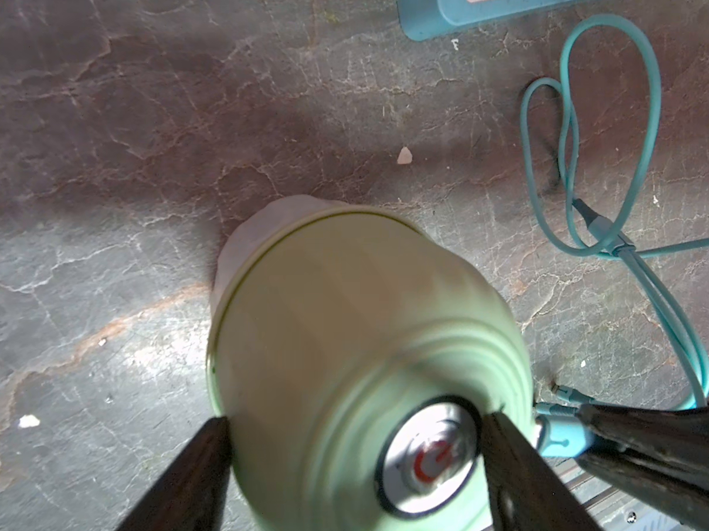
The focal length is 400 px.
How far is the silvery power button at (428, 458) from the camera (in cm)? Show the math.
Actual span: about 2.7 cm
Endpoints: (395, 514), (461, 404)
Span in pixels = sqrt((461 - 395)^2 + (514 - 404)^2) = 128 px
Distance = focal length * actual span / span in pixels = 400 * 2.7 / 128 = 8.4 cm
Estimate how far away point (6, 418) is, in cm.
15.3
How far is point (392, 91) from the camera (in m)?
0.19
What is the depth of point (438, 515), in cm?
9.4
